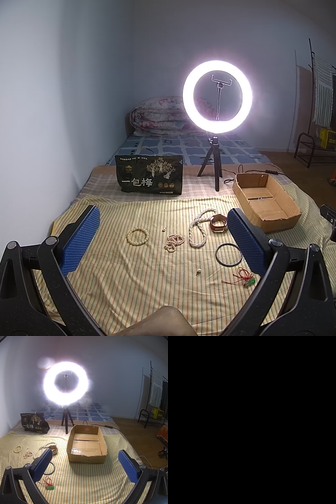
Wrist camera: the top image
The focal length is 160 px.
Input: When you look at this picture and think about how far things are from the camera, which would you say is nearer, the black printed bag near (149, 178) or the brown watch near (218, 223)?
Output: the brown watch
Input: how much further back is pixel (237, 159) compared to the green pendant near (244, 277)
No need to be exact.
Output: 62 cm
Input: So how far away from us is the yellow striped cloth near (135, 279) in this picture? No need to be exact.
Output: 28 cm
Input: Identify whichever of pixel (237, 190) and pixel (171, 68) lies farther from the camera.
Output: pixel (171, 68)
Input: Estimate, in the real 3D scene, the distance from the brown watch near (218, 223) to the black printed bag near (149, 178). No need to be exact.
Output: 28 cm
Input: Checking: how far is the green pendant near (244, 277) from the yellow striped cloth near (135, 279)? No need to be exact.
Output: 24 cm
